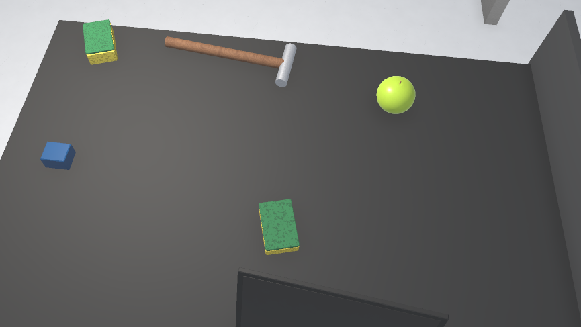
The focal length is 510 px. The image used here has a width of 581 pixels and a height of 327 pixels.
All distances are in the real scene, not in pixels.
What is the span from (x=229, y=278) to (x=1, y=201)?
1.552ft

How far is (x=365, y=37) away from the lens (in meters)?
2.24

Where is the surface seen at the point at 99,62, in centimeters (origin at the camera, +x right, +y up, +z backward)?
(-43.6, 23.1, -117.6)

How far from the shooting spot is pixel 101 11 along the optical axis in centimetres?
224.3

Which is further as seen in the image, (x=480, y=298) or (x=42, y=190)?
(x=42, y=190)

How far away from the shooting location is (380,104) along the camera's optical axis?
1.12 m

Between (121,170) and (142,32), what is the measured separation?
37.7cm

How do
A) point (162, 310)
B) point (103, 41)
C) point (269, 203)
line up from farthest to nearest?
1. point (103, 41)
2. point (269, 203)
3. point (162, 310)

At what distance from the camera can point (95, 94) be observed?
3.737 feet

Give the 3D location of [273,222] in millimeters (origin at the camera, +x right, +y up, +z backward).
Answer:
(-32, -112, -975)

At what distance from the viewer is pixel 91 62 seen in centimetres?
117.0

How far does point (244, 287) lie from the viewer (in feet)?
2.56

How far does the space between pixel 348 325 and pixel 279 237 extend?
227 millimetres

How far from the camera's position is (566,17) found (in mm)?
1093

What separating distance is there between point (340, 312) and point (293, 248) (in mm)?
209

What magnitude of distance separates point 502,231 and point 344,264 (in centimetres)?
32.6

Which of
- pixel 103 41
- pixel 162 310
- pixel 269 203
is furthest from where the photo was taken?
pixel 103 41

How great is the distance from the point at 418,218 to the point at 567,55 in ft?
1.54

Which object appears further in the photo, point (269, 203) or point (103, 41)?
point (103, 41)

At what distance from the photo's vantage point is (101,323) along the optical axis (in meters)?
0.90

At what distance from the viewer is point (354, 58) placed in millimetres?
1225

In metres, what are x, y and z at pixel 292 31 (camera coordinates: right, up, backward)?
(0.009, 0.571, -2.233)
